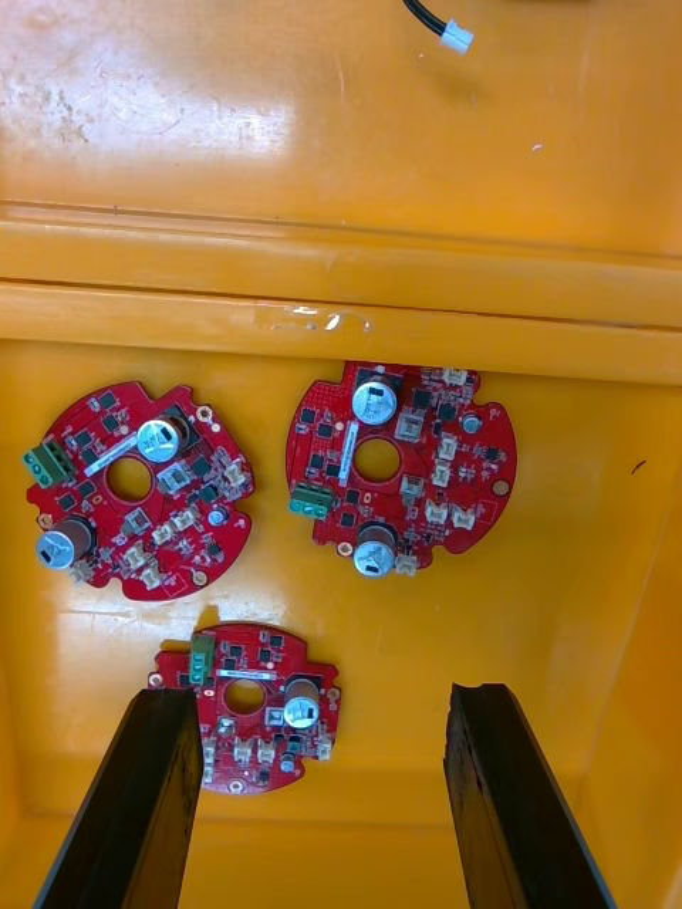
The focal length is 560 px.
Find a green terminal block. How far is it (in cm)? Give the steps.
Pixel: (49, 465)
Endpoints: (38, 447), (61, 483)
Apparent span = √((61 − 38)² + (483 − 447)²) = 43 px
Real span ≈ 1.6 cm
Distance from the camera = focal length × real span / apparent span = 560 × 1.6 / 43 = 20.8 cm
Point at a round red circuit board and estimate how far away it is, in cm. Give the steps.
Pixel: (455, 469)
Endpoints: (285, 462), (513, 481)
Apparent span = √((513 − 285)² + (481 − 462)²) = 229 px
Real span ≈ 9.1 cm
Distance from the camera = focal length × real span / apparent span = 560 × 9.1 / 229 = 22.3 cm
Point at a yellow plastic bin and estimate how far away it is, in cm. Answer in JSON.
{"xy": [245, 209], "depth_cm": 19.9}
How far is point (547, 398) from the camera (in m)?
0.224
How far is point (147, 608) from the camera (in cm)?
25.6
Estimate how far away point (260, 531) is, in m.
0.242
